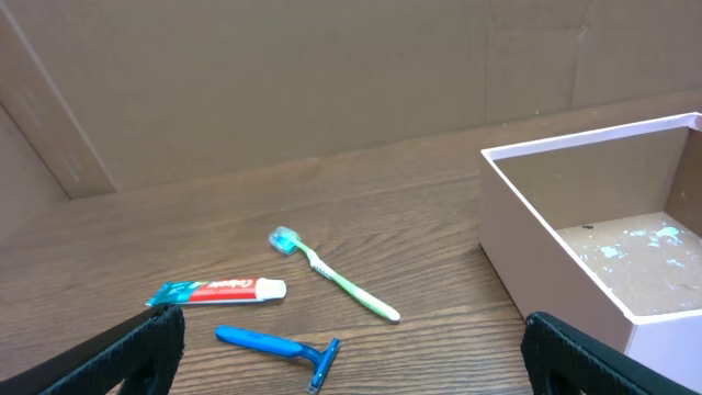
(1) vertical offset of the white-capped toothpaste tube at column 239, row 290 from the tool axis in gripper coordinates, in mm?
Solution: down: 156 mm
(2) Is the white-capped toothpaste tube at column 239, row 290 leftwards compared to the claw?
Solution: yes
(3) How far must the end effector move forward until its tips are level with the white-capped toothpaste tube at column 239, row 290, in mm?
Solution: ~195 mm
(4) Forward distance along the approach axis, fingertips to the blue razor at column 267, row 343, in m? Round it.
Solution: ~0.13 m
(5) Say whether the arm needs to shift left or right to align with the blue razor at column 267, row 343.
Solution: left
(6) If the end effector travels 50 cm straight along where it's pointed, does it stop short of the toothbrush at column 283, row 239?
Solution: no
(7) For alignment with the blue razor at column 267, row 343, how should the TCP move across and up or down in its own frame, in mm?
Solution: left: 68 mm, then down: 157 mm
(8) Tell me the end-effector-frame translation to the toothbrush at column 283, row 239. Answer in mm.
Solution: left: 78 mm, then down: 149 mm, then forward: 273 mm
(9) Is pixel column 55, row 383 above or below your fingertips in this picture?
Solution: below
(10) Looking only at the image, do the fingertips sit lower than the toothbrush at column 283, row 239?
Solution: yes
